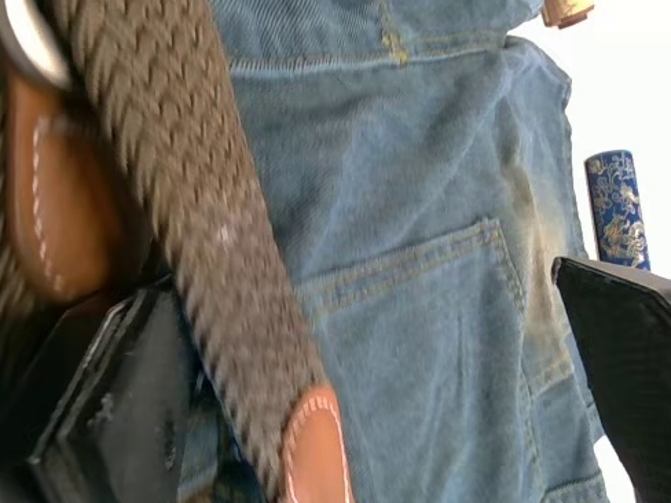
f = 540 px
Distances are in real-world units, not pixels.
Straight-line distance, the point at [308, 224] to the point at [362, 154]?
They're about 4.2 cm apart.
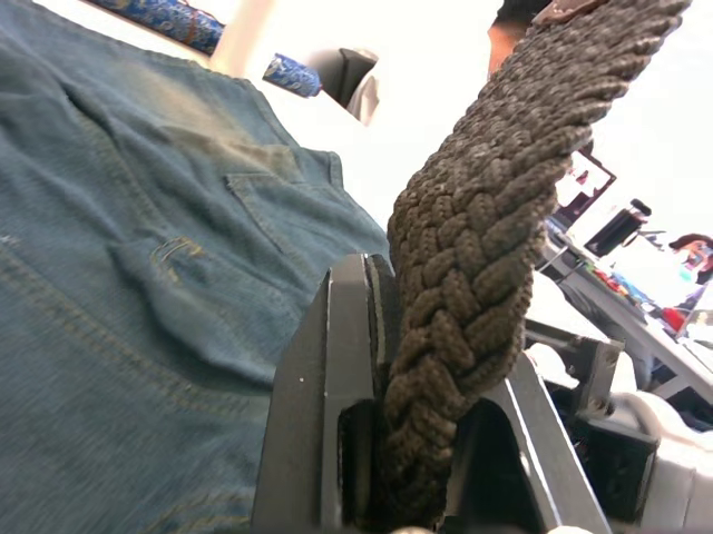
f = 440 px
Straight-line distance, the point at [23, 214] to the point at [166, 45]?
They're about 39.8 cm apart.
